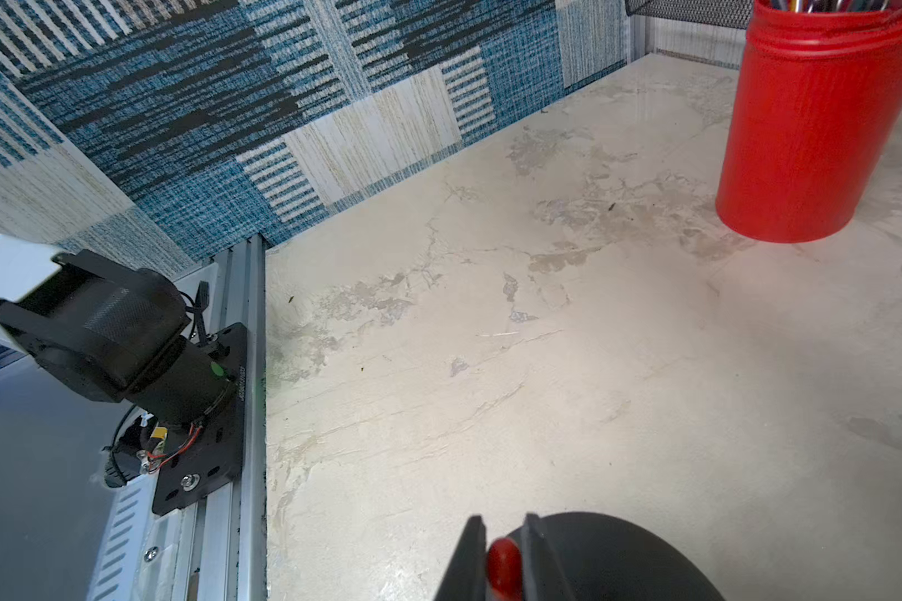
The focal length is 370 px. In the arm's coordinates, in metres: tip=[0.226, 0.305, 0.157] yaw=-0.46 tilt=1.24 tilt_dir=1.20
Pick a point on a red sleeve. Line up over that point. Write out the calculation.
Red sleeve: at (505, 568)
Going straight down, the gripper lands at: (507, 543)
Gap right in the image ≈ 0.001 m
Gap up in the image ≈ -0.007 m
Image right, in the arm's axes = (cos(yaw), sin(yaw)) = (cos(-0.46), sin(-0.46)) = (0.896, -0.444)
Image up, in the arm's axes = (-sin(yaw), cos(yaw)) = (0.444, 0.896)
Move = gap right × image right + gap up × image up = 0.001 × (0.896, -0.444) + (-0.007) × (0.444, 0.896) = (-0.002, -0.007) m
New position = tip + move = (0.226, 0.305) + (-0.002, -0.007) = (0.224, 0.298) m
Distance to move = √((-0.002)² + (-0.007)²) = 0.007 m
Lined up already (within 0.02 m)? 0.007 < 0.02, so yes
